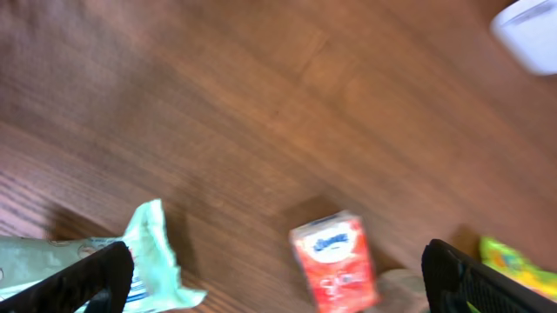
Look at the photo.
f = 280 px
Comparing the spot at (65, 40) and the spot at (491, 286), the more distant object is the spot at (65, 40).
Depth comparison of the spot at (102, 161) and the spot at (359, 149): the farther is the spot at (359, 149).
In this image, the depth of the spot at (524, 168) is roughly 29.3 cm.
